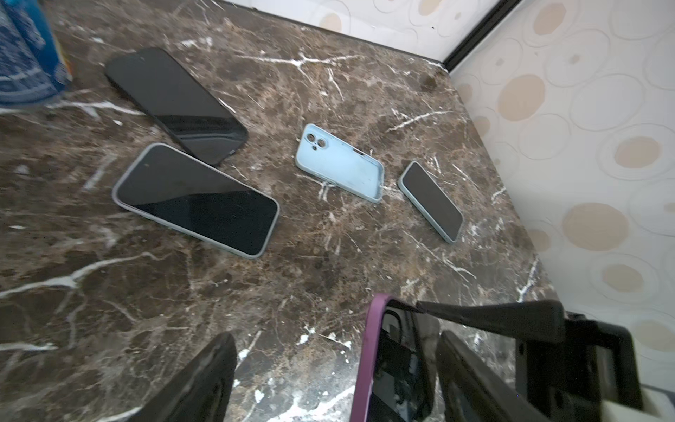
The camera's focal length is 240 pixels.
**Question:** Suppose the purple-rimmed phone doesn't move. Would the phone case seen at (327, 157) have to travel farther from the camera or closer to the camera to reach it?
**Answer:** closer

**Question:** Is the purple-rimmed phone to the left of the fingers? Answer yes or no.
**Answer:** no

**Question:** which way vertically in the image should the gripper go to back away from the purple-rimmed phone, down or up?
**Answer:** up

